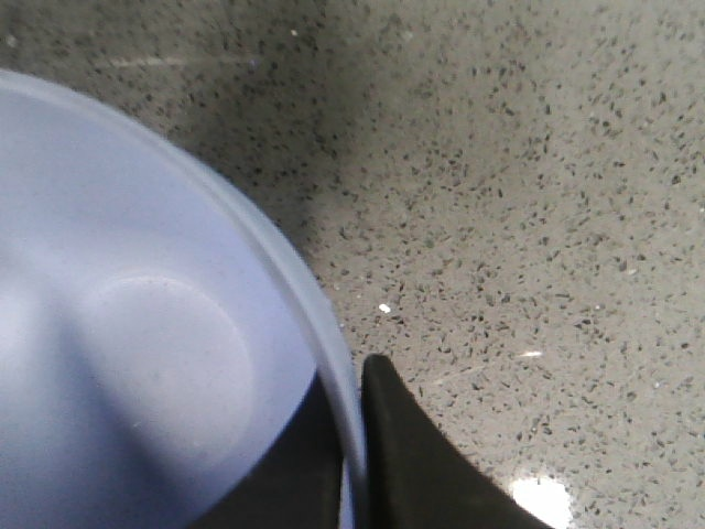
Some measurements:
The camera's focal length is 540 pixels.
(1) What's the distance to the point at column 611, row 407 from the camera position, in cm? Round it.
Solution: Around 19 cm.
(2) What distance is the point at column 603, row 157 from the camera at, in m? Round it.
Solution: Around 0.19 m.
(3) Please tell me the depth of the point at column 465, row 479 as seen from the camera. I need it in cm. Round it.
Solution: Around 7 cm.
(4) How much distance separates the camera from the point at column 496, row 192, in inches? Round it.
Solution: Around 8 in.
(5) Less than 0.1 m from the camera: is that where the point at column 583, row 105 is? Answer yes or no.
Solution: No.
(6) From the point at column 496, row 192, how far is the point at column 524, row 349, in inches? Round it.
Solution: Around 2 in.
